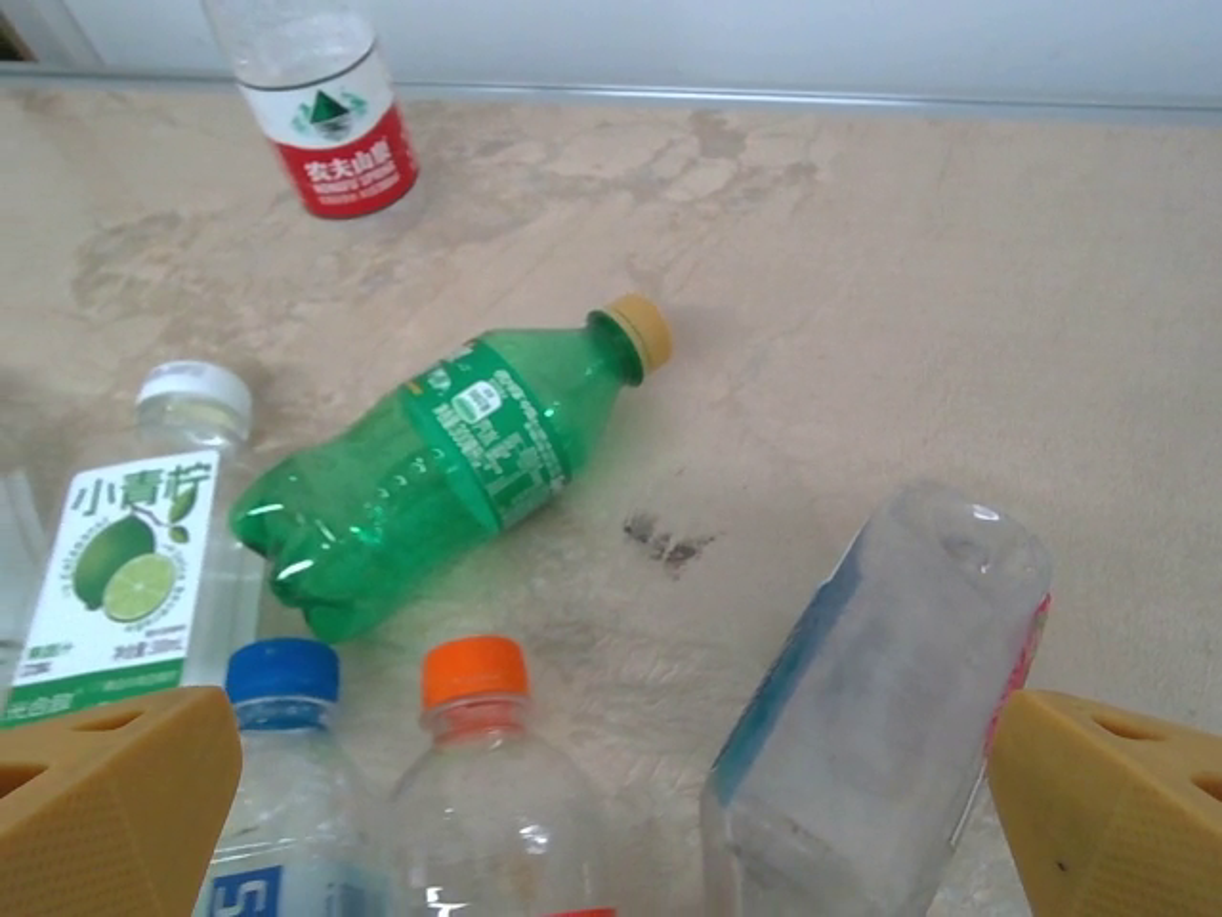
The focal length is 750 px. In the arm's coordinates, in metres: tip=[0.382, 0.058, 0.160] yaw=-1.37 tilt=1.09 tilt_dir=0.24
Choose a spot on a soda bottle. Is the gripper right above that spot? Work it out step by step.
Soda bottle: pixel (499, 816)
Going straight down, the gripper lands at: (652, 875)
Gap right in the picture ~ -0.035 m
Gap up in the picture ~ 0.007 m
Picture right, in the arm's axes = (cos(yaw), sin(yaw)) = (cos(-1.37), sin(-1.37)) = (0.199, -0.980)
Picture up, in the arm's axes = (-sin(yaw), cos(yaw)) = (0.980, 0.199)
Move = gap right * picture right + gap up * picture up = -0.035 * (0.199, -0.980) + 0.007 * (0.980, 0.199) = (0.000, 0.036) m
New position = tip + move = (0.382, 0.058) + (0.000, 0.036) = (0.382, 0.094) m
Length of the move = sqrt(0.000**2 + 0.036**2) = 0.036 m
Lined up (within 0.02 m)? 0.036 >= 0.02, so no
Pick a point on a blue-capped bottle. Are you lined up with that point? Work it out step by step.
Blue-capped bottle: pixel (298, 851)
Going straight down, the gripper lands at: (652, 875)
Gap right in the picture ~ -0.082 m
Gap up in the picture ~ -0.002 m
Picture right, in the arm's axes = (cos(yaw), sin(yaw)) = (cos(-1.37), sin(-1.37)) = (0.199, -0.980)
Picture up, in the arm's axes = (-sin(yaw), cos(yaw)) = (0.980, 0.199)
Move = gap right * picture right + gap up * picture up = -0.082 * (0.199, -0.980) + (-0.002) * (0.980, 0.199) = (-0.018, 0.080) m
New position = tip + move = (0.382, 0.058) + (-0.018, 0.080) = (0.364, 0.138) m
Length of the move = sqrt((-0.018)**2 + 0.080**2) = 0.082 m
Lined up (within 0.02 m)? 0.082 >= 0.02, so no
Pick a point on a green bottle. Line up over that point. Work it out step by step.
Green bottle: pixel (472, 444)
Going straight down, the gripper lands at: (652, 875)
Gap right in the picture ~ -0.051 m
Gap up in the picture ~ 0.111 m
Picture right, in the arm's axes = (cos(yaw), sin(yaw)) = (cos(-1.37), sin(-1.37)) = (0.199, -0.980)
Picture up, in the arm's axes = (-sin(yaw), cos(yaw)) = (0.980, 0.199)
Move = gap right * picture right + gap up * picture up = -0.051 * (0.199, -0.980) + 0.111 * (0.980, 0.199) = (0.099, 0.072) m
New position = tip + move = (0.382, 0.058) + (0.099, 0.072) = (0.481, 0.130) m
Length of the move = sqrt(0.099**2 + 0.072**2) = 0.122 m
Lined up before moving (within 0.02 m)? 0.122 >= 0.02, so no
